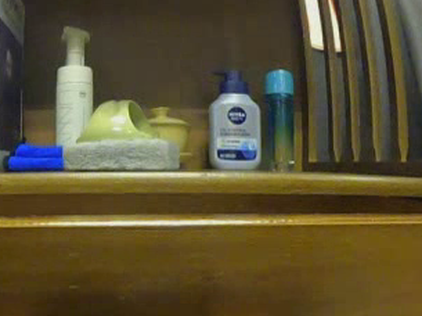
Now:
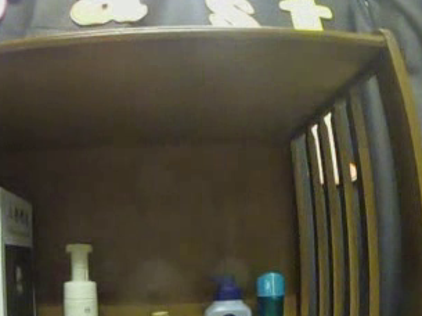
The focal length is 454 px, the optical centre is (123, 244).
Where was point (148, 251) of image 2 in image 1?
[147, 64]
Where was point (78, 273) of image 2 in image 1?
[73, 58]
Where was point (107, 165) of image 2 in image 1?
out of view
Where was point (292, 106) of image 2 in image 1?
out of view
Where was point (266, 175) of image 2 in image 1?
out of view
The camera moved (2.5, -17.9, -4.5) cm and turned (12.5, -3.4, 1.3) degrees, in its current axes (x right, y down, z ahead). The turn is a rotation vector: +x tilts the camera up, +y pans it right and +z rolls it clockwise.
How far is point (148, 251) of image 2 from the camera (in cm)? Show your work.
Match in image 1: (147, 64)
Lens distortion: too large to triangulate
Estimated depth ≈ 69.1 cm
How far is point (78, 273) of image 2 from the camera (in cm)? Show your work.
Match in image 1: (73, 58)
Lens distortion: too large to triangulate
Estimated depth ≈ 60.1 cm
